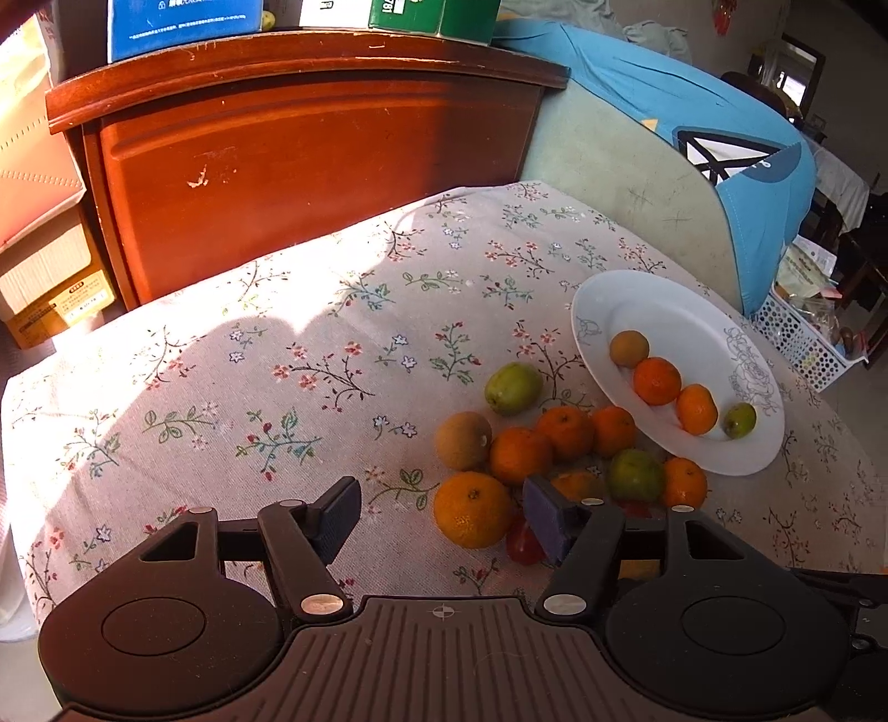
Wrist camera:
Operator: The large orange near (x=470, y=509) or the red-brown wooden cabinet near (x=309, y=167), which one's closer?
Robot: large orange
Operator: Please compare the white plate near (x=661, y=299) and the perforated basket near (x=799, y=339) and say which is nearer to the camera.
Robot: white plate
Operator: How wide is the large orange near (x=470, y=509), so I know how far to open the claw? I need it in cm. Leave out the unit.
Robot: 3.5
